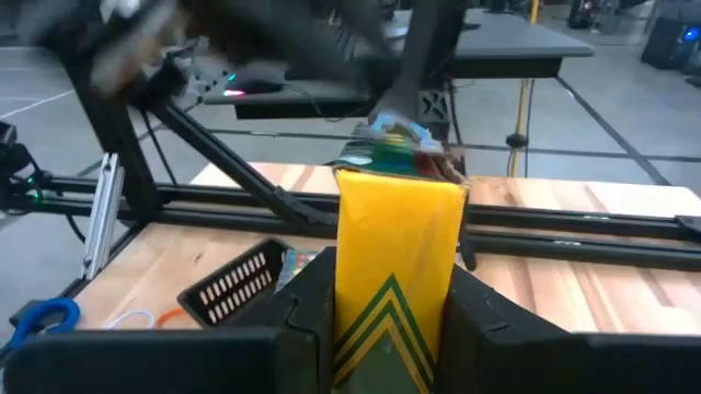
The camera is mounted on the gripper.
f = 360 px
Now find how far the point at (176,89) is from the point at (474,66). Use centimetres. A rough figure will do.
64 cm
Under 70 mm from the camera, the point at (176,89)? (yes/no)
no
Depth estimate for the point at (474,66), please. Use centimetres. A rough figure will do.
69 cm
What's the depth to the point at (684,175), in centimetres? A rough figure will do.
208 cm
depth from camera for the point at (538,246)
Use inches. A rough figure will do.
16 in
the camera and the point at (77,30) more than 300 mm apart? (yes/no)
no
